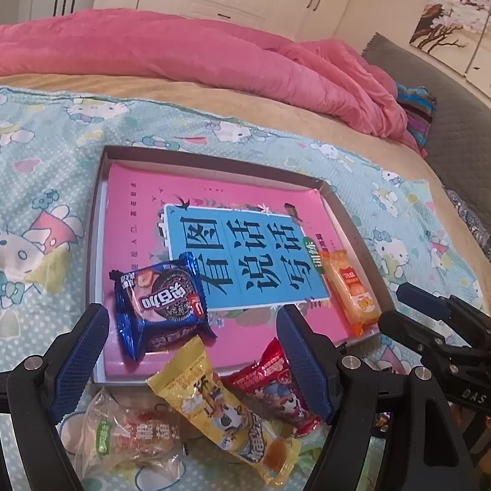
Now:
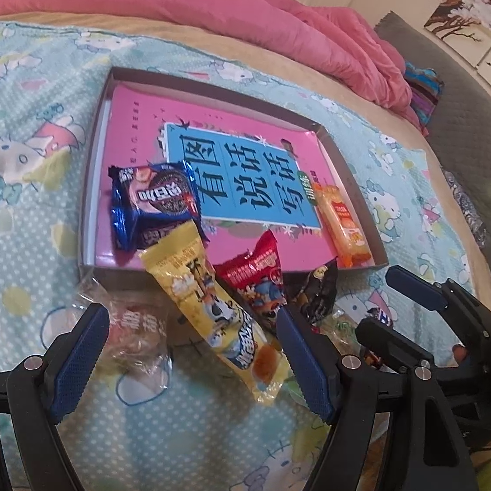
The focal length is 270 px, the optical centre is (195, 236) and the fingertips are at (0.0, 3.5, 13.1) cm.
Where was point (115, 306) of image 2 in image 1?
[128, 415]
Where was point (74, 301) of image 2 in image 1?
[89, 416]
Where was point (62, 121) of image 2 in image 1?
[58, 211]
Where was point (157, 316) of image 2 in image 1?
[170, 423]
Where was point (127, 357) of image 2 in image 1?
[143, 459]
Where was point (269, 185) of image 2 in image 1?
[275, 262]
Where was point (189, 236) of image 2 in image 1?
[195, 354]
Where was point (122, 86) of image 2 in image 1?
[118, 165]
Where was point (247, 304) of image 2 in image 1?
[257, 403]
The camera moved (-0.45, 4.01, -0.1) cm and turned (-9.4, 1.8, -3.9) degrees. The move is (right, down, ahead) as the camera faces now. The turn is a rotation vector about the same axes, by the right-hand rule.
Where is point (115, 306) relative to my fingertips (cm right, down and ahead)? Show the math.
Same point in image 1: (128, 415)
Lens distortion: too large to triangulate
Depth ≈ 13.9 cm
Right of the camera ≈ -4.3 cm
Down from the camera ≈ 3.8 cm
Offset = (right, down, depth) - fingertips = (-4.3, 3.8, 13.9) - (0.0, 3.5, 13.1) = (-4.3, 0.3, 0.8) cm
Between the fingers? maybe
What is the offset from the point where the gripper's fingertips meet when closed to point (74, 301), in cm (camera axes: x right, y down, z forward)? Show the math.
Same point in image 1: (89, 416)
Lens distortion: too large to triangulate
Depth ≈ 15.2 cm
Right of the camera ≈ -7.5 cm
Down from the camera ≈ 4.0 cm
Offset = (right, down, depth) - fingertips = (-7.5, 4.0, 15.2) - (0.0, 3.5, 13.1) = (-7.5, 0.5, 2.1) cm
Between the fingers? no
